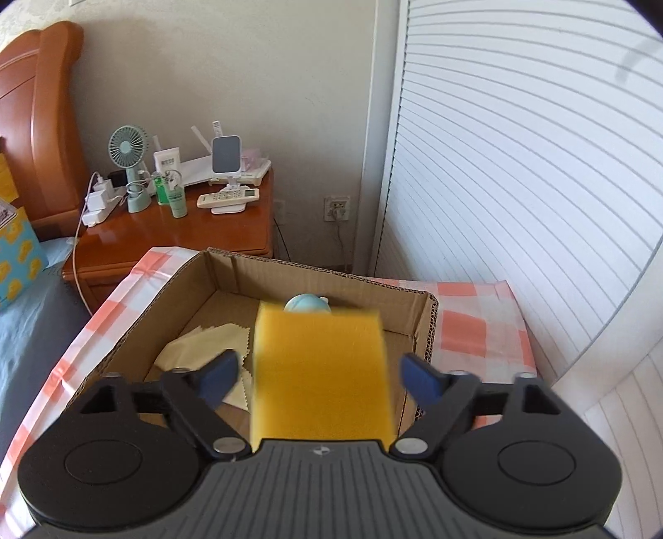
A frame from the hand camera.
* **nearer the camera, the spot at (139, 222) or the spot at (563, 227):** The spot at (563, 227).
* **the spot at (348, 135) distance to camera:** 79.7 cm.
* **the spot at (64, 376) camera range:** 25.5 cm.
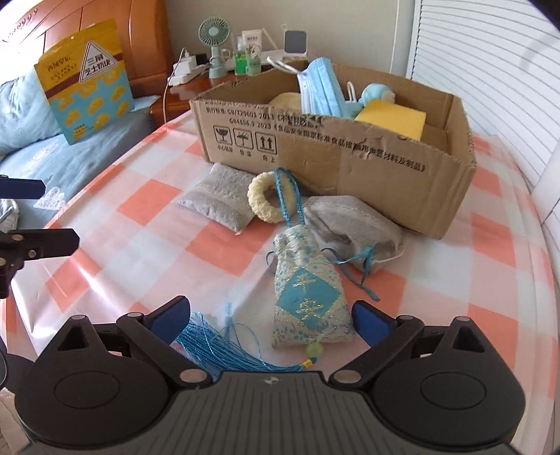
* **nearer the camera, the spot at (91, 250) or the spot at (401, 280):** The spot at (401, 280).
* **the spot at (140, 337) distance to camera:** 7.8 cm.
* **the spot at (158, 101) camera range:** 59.3 cm.
